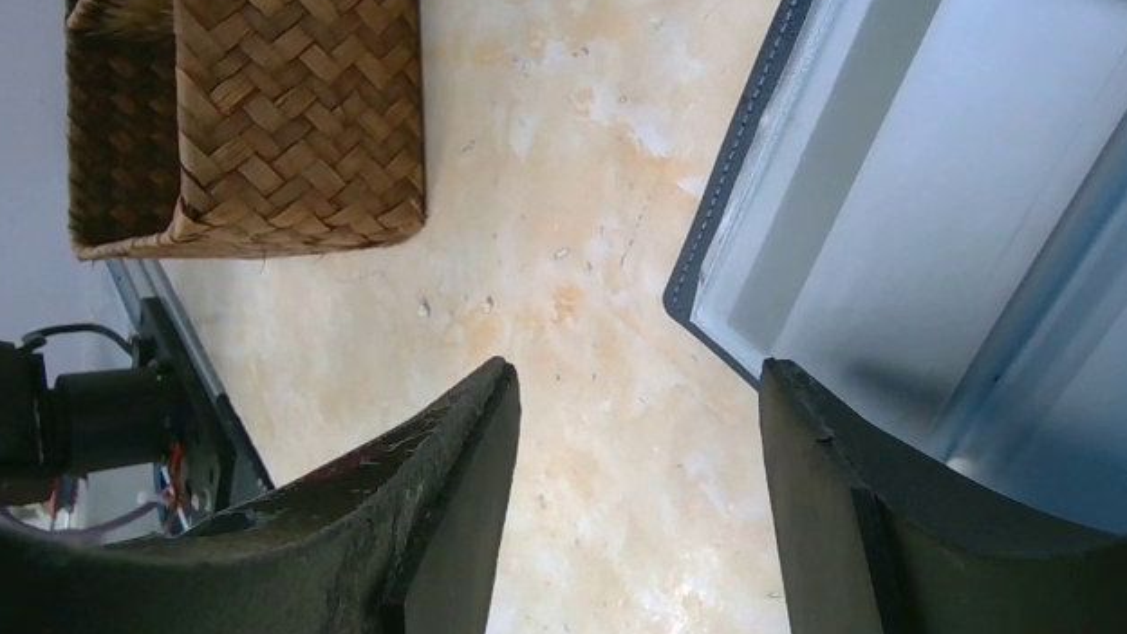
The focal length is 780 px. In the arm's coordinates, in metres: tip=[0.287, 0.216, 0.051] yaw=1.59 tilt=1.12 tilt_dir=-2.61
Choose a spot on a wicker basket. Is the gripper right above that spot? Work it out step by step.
Wicker basket: at (244, 80)
Going straight down, the gripper lands at: (738, 363)
Offset right in the picture ≈ -0.154 m
Offset up in the picture ≈ 0.081 m
Picture right, in the arm's axes = (cos(yaw), sin(yaw)) = (cos(1.59), sin(1.59)) = (-0.019, 1.000)
Picture up, in the arm's axes = (-sin(yaw), cos(yaw)) = (-1.000, -0.019)
Move = offset right · picture right + offset up · picture up = -0.154 · (-0.019, 1.000) + 0.081 · (-1.000, -0.019) = (-0.078, -0.156) m
Target = tip + move = (0.287, 0.216) + (-0.078, -0.156) = (0.209, 0.060) m
Length of the move = √((-0.078)² + (-0.156)²) = 0.174 m
Lined up (within 0.02 m)? 0.174 ≥ 0.02, so no
